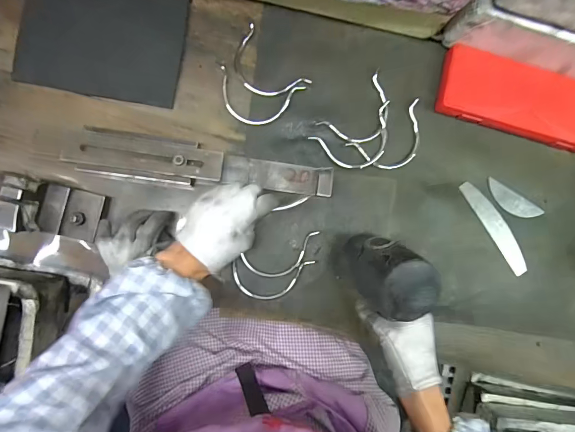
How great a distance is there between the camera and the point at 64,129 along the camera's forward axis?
0.45m

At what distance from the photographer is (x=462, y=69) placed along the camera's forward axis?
0.49 m

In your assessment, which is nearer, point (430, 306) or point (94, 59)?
point (430, 306)

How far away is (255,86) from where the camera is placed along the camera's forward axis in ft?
1.60

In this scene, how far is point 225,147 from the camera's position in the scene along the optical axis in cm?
47.5

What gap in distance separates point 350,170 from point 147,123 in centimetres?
28.9

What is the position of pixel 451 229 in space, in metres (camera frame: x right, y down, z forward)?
(0.240, 0.019, 0.497)

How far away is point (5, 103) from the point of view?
452 millimetres

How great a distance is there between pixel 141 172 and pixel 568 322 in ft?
2.15

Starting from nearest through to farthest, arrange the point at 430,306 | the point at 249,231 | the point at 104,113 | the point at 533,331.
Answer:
the point at 430,306 < the point at 249,231 < the point at 104,113 < the point at 533,331

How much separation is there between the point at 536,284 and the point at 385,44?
421mm

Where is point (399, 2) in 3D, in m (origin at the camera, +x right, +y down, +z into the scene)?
(0.134, -0.255, 0.407)

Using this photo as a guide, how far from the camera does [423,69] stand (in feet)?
1.65

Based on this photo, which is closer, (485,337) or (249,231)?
(249,231)

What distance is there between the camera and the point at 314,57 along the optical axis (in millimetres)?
493

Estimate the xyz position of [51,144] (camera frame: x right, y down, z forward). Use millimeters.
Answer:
(-307, -93, 444)

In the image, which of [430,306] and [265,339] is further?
[265,339]

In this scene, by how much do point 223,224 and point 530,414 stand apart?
41.55 inches

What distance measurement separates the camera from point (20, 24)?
0.46m

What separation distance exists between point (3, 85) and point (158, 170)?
24.1 centimetres

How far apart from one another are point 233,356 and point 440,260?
0.34 metres

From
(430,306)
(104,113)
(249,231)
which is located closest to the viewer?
(430,306)

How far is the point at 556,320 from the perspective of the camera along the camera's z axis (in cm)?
51.5
